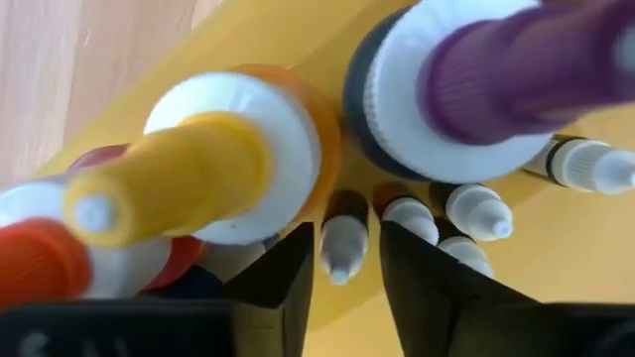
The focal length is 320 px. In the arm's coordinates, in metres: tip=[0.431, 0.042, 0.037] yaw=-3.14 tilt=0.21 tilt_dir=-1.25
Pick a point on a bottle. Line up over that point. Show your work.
Bottle: at (578, 163)
Where the gripper would land: (350, 237)
Error right in the picture ≈ 0.077 m
Error up in the picture ≈ 0.026 m
Picture right, in the arm's axes = (cos(yaw), sin(yaw)) = (cos(-3.14), sin(-3.14)) = (-1.000, -0.002)
Picture up, in the arm's axes = (-sin(yaw), cos(yaw)) = (0.002, -1.000)
Move = error right · picture right + error up · picture up = 0.077 · (-1.000, -0.002) + 0.026 · (0.002, -1.000) = (-0.077, -0.026) m
Goal = tip + move = (0.431, 0.042) + (-0.077, -0.026) = (0.354, 0.016) m
Length of the move = √((-0.077)² + (-0.026)²) = 0.081 m
Lined up before moving (within 0.02 m)? 0.081 ≥ 0.02, so no
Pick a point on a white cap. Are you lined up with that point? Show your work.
White cap: at (479, 213)
Where the gripper would land: (350, 237)
Error right in the picture ≈ 0.044 m
Error up in the picture ≈ 0.009 m
Picture right, in the arm's axes = (cos(yaw), sin(yaw)) = (cos(-3.14), sin(-3.14)) = (-1.000, -0.002)
Picture up, in the arm's axes = (-sin(yaw), cos(yaw)) = (0.002, -1.000)
Move = error right · picture right + error up · picture up = 0.044 · (-1.000, -0.002) + 0.009 · (0.002, -1.000) = (-0.044, -0.009) m
Goal = tip + move = (0.431, 0.042) + (-0.044, -0.009) = (0.387, 0.033) m
Length of the move = √((-0.044)² + (-0.009)²) = 0.045 m
Lined up (within 0.02 m)? 0.045 ≥ 0.02, so no
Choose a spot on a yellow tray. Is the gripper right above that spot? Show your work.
Yellow tray: at (563, 261)
Where the gripper would land: (350, 237)
Error right in the picture ≈ 0.101 m
Error up in the picture ≈ -0.023 m
Picture right, in the arm's axes = (cos(yaw), sin(yaw)) = (cos(-3.14), sin(-3.14)) = (-1.000, -0.002)
Picture up, in the arm's axes = (-sin(yaw), cos(yaw)) = (0.002, -1.000)
Move = error right · picture right + error up · picture up = 0.101 · (-1.000, -0.002) + (-0.023) · (0.002, -1.000) = (-0.101, 0.023) m
Goal = tip + move = (0.431, 0.042) + (-0.101, 0.023) = (0.330, 0.065) m
Length of the move = √((-0.101)² + 0.023²) = 0.104 m
Lined up (within 0.02 m)? 0.104 ≥ 0.02, so no
